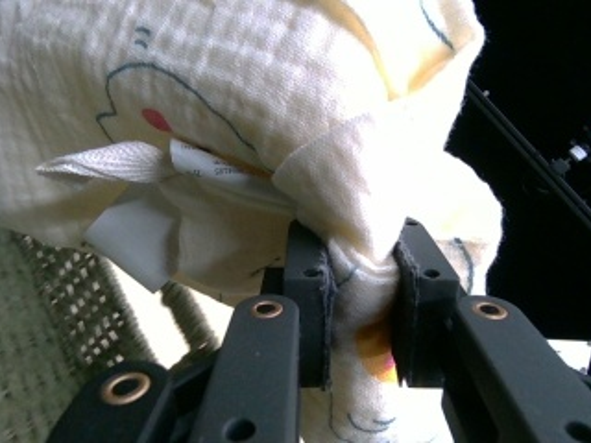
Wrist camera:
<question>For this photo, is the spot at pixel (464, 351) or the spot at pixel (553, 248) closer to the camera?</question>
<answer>The spot at pixel (464, 351).</answer>
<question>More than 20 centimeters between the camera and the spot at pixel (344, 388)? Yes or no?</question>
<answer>No.</answer>
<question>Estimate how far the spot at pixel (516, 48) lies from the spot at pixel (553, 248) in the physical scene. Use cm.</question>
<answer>About 56.1 centimeters.</answer>
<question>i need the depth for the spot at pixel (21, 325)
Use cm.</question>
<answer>About 25.5 centimeters.</answer>
